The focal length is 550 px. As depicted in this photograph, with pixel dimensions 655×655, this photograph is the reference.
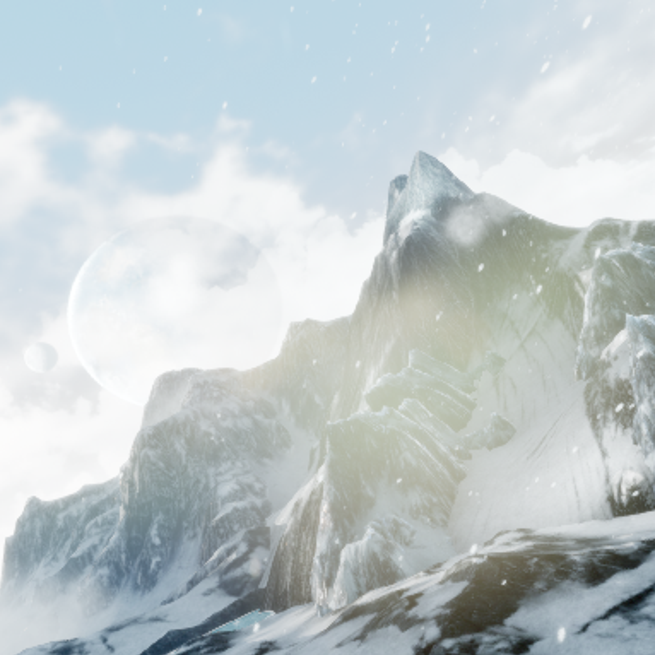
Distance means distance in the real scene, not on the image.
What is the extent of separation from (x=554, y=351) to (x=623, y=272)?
6422 mm

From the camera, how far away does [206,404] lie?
7856cm

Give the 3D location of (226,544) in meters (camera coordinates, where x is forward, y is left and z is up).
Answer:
(49.22, 9.22, -20.00)

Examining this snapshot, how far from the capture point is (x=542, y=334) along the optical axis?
34.5m

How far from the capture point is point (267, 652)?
18077mm

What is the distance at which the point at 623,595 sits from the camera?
9.40 meters

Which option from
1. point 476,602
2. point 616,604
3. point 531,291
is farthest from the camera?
point 531,291

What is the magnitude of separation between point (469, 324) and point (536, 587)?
3108cm

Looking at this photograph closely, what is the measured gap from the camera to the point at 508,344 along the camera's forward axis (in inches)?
1423

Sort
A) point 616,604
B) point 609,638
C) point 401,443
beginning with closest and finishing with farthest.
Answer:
point 609,638
point 616,604
point 401,443

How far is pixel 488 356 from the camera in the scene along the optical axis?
1406 inches

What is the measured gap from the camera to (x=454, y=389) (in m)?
34.3

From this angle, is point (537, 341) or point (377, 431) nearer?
point (377, 431)

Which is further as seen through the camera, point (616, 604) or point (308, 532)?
point (308, 532)

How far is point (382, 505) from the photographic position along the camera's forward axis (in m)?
23.8

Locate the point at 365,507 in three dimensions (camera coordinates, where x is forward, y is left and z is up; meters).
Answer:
(24.38, -1.70, -8.18)

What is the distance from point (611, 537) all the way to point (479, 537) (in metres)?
6.38

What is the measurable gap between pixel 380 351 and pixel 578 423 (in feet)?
72.7

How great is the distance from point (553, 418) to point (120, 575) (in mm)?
55232

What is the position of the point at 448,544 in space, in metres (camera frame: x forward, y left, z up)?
(20.42, -4.61, -8.29)

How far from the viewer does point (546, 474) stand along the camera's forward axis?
2118cm

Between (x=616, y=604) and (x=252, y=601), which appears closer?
(x=616, y=604)

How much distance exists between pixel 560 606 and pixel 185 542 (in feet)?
185
